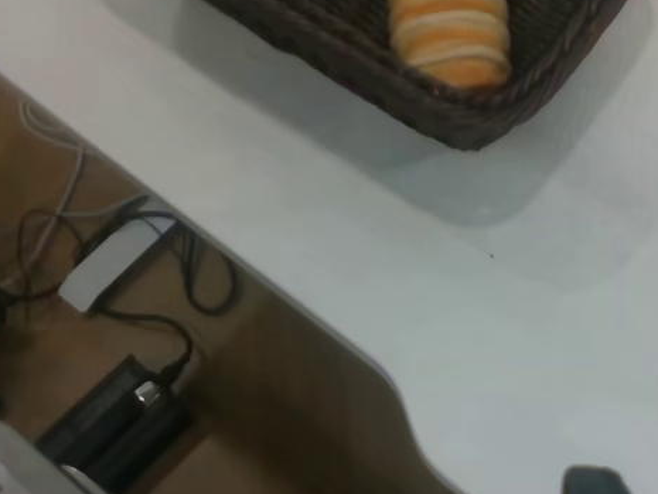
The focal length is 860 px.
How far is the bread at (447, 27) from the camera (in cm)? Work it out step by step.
True size: about 6.0 cm
Endpoints: (391, 27), (507, 27)
Size in the image = 507 - 391 = 116 px
Depth = focal length * true size / size in the image = 860 * 6.0 / 116 = 44.5 cm
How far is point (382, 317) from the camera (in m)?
0.45
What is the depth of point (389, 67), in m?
0.40
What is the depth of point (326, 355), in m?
1.26
